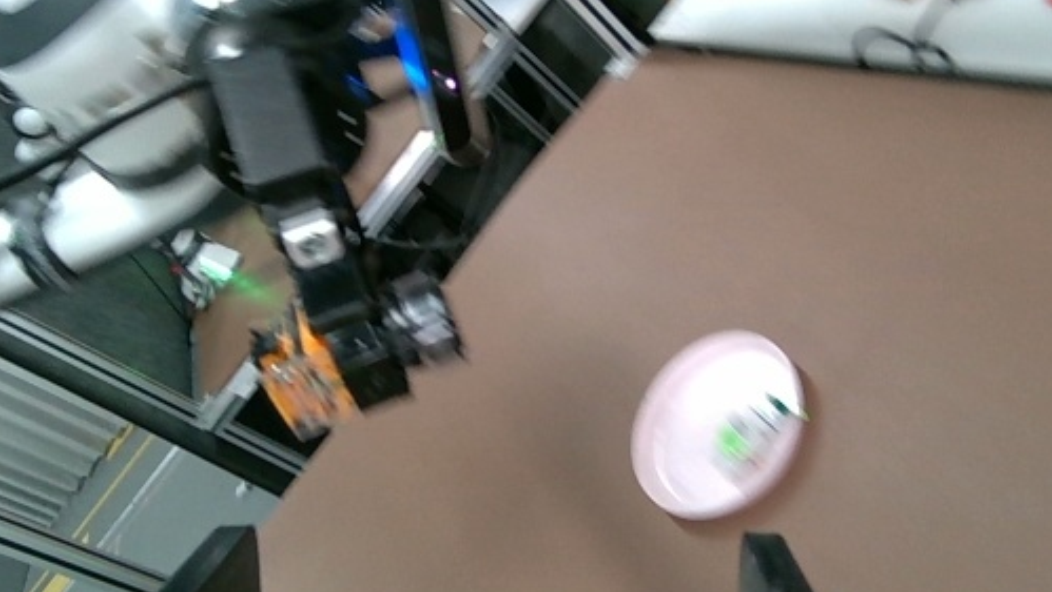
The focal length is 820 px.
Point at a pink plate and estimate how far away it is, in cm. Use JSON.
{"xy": [726, 376], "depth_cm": 79.0}
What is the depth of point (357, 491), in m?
1.170
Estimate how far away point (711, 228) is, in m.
0.955
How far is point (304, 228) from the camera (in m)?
0.402
